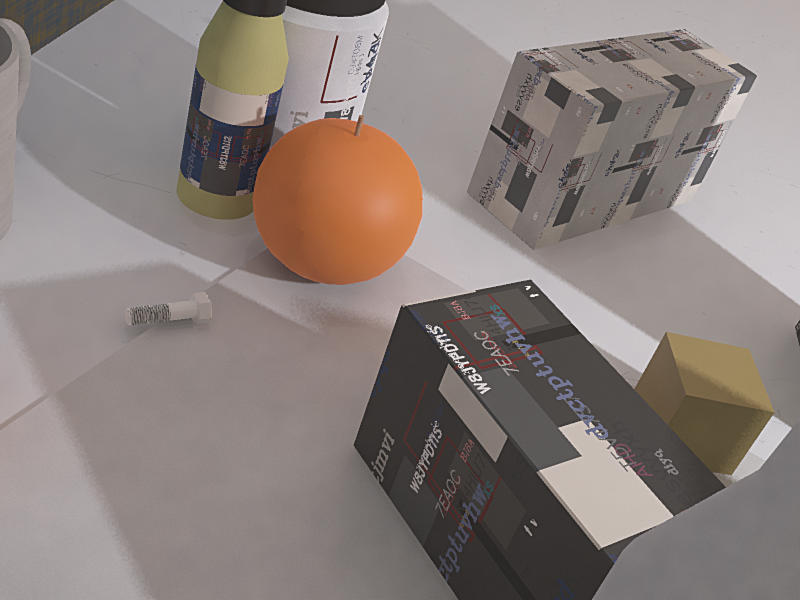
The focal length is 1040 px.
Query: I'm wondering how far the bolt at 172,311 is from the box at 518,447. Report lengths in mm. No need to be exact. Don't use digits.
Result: one hundred eighty-four millimetres
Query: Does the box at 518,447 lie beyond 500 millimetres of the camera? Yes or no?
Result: no
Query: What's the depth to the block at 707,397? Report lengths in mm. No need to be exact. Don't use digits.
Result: four hundred fifty-six millimetres
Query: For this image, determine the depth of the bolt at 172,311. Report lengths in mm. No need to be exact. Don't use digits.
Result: four hundred fifty-nine millimetres
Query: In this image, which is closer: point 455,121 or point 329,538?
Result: point 329,538
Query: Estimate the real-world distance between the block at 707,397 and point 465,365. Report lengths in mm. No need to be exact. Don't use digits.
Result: one hundred forty-one millimetres
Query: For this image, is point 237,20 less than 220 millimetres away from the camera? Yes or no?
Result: no
